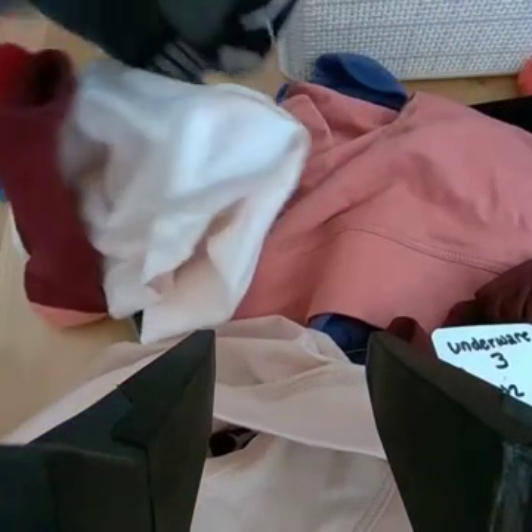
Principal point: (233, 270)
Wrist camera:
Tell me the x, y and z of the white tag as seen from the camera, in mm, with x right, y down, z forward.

(106, 32, 190)

